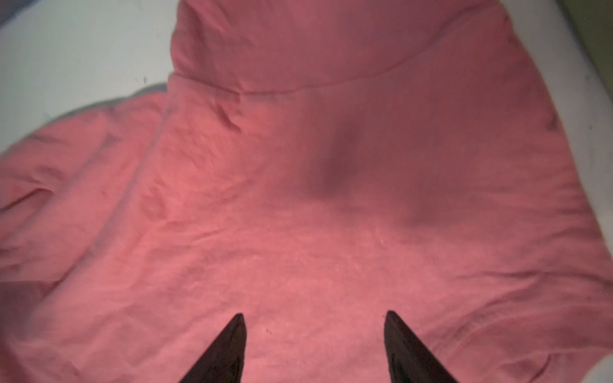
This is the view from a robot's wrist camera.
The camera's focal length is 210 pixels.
farther item, the surface at (207, 163) vs the surface at (436, 180)	The surface at (207, 163)
which farther the surface at (104, 58) vs the surface at (531, 86)	The surface at (104, 58)
lens-to-surface at (65, 34) distance	20 centimeters
straight-line distance the surface at (207, 163) to the surface at (531, 86)	21 centimeters
point-to-point distance the surface at (319, 93)–the surface at (155, 141)	12 centimeters
depth at the surface at (155, 141)	16 centimeters
distance the surface at (436, 180) to the surface at (65, 34)	33 centimeters
the surface at (319, 93) depth estimate	15 centimeters
